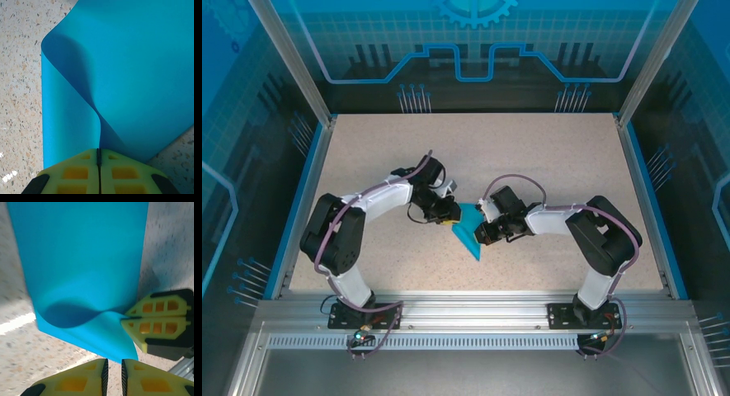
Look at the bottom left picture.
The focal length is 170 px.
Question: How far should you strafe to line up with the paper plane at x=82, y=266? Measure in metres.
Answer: left 0.025

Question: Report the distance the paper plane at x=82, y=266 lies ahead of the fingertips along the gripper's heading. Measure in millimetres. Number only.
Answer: 60

